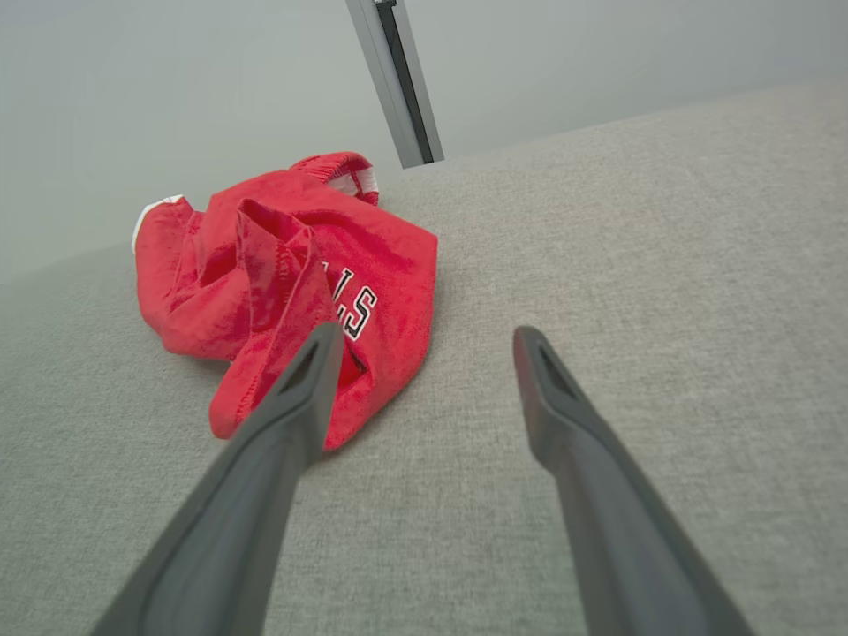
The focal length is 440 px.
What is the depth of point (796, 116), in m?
0.28
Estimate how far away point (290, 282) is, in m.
0.18
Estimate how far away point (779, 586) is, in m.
0.11
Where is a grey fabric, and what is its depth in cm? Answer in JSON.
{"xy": [738, 246], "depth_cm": 19.6}
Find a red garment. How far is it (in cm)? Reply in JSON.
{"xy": [295, 257], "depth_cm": 17.6}
